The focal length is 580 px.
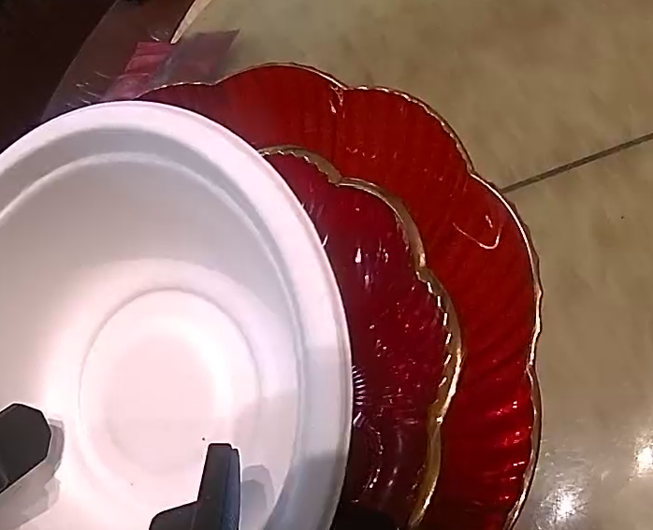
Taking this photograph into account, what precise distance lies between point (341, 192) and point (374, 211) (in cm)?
1.4

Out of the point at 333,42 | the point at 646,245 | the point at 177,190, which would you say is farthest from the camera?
the point at 333,42

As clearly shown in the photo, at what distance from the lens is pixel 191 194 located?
0.417 ft

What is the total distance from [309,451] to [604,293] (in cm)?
14.6

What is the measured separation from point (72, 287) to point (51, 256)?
11mm

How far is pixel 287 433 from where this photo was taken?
0.126 metres

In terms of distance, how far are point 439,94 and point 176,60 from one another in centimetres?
15.3

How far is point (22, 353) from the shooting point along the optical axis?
0.496 ft

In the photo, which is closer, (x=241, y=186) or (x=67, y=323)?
(x=241, y=186)

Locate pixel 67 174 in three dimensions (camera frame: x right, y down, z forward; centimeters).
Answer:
(-6.4, -2.4, 13.2)

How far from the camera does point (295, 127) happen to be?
178 mm

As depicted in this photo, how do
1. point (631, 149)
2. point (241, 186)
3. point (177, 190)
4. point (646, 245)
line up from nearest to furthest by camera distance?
point (241, 186) < point (177, 190) < point (646, 245) < point (631, 149)

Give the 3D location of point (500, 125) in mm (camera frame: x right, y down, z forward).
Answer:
(77, -62, 242)

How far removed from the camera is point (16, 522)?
0.445 feet

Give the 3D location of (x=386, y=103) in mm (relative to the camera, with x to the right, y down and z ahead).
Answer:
(17, -45, 157)

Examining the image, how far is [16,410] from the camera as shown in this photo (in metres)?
0.139

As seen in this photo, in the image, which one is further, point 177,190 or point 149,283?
point 149,283

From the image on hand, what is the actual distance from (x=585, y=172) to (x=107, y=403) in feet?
0.646

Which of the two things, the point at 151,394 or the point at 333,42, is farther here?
the point at 333,42

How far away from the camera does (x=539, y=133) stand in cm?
23.4

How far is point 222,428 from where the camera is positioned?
0.140 meters

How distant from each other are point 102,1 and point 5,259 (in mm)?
1060

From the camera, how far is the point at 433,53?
278mm
